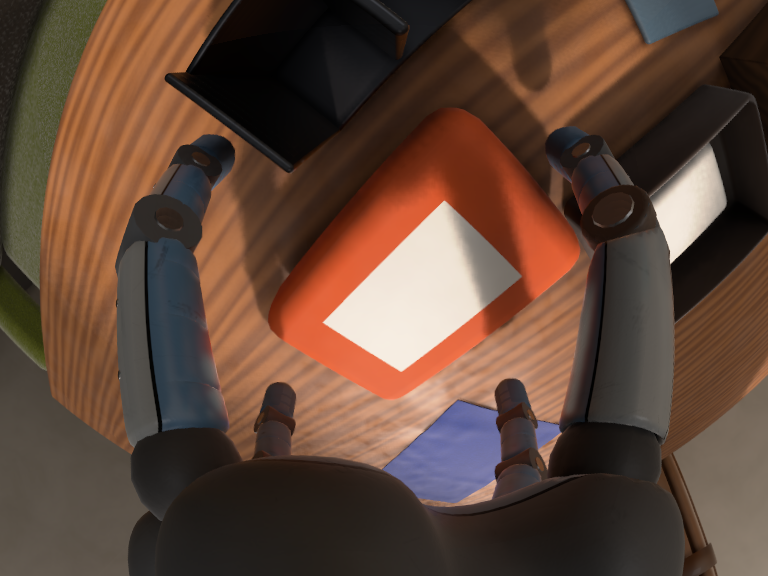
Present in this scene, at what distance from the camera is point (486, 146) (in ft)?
0.380

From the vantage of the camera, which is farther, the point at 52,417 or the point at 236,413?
the point at 52,417

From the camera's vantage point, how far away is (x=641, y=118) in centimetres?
14.0

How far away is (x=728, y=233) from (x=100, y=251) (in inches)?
19.09

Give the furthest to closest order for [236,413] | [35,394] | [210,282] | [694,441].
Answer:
[694,441], [35,394], [236,413], [210,282]

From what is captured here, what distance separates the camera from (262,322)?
0.230 meters

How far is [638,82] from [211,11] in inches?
9.45

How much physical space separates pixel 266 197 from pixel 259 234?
25mm

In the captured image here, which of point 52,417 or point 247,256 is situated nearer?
point 247,256

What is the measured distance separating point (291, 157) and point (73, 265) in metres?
0.277

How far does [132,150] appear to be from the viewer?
0.159 meters

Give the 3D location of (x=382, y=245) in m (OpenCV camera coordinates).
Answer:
(-0.001, -0.018, 0.139)

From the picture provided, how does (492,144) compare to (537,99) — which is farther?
(537,99)

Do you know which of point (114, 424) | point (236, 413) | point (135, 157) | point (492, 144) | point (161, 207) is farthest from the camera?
point (114, 424)

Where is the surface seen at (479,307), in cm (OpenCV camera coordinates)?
(4.5, 0.9, 15.5)

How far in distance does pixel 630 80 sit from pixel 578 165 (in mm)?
112

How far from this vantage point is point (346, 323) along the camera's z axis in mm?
162

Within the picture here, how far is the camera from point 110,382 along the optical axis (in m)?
0.296

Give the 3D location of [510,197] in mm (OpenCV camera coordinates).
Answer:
(51, -36, 125)

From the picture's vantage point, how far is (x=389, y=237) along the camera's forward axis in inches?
5.38

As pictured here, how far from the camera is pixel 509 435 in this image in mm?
166

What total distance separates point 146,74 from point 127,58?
0.069 feet

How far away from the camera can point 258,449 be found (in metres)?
0.158
